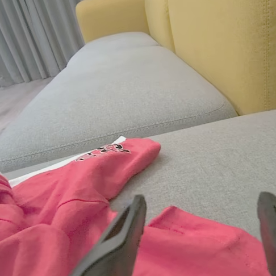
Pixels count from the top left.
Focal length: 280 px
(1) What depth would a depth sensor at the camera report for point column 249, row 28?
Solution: 0.532 m
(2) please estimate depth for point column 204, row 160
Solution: 0.312 m
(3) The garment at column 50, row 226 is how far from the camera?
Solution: 0.200 m
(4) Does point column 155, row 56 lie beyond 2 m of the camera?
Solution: No
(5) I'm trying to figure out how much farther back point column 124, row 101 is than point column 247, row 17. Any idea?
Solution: 0.138 m
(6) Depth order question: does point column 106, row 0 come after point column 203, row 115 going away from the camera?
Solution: Yes
